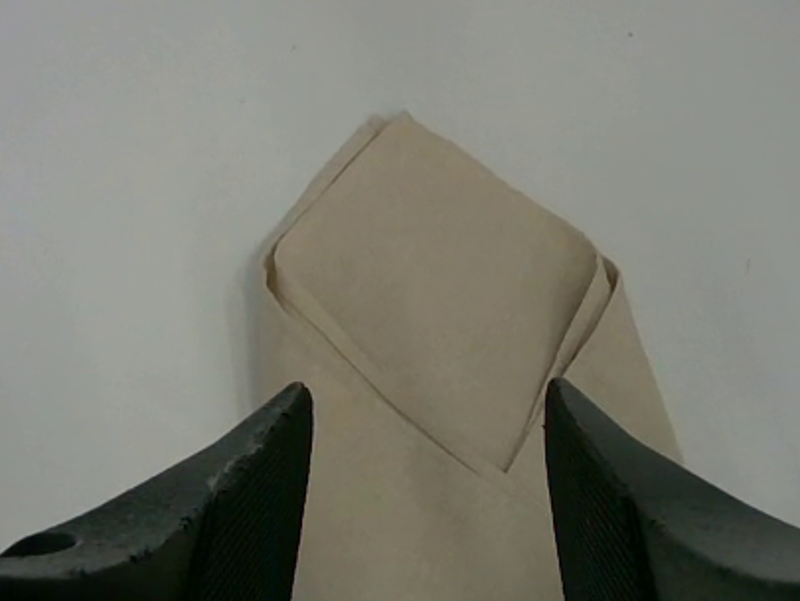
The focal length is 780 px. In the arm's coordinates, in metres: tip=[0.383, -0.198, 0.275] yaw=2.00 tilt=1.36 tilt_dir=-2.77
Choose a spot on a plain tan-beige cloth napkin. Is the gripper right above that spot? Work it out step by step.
Plain tan-beige cloth napkin: pixel (429, 295)
Going straight down, the gripper lands at: (277, 571)
Error right in the image: about 0.075 m
Error up in the image: about 0.156 m
Image right, in the arm's axes = (cos(yaw), sin(yaw)) = (cos(2.00), sin(2.00)) = (-0.416, 0.909)
Image up, in the arm's axes = (-sin(yaw), cos(yaw)) = (-0.909, -0.416)
Move = error right * image right + error up * image up = 0.075 * (-0.416, 0.909) + 0.156 * (-0.909, -0.416) = (-0.173, 0.003) m
Goal = tip + move = (0.383, -0.198) + (-0.173, 0.003) = (0.210, -0.195) m
Distance to move = sqrt((-0.173)^2 + 0.003^2) = 0.173 m
Lined up (within 0.02 m)? 0.173 >= 0.02, so no
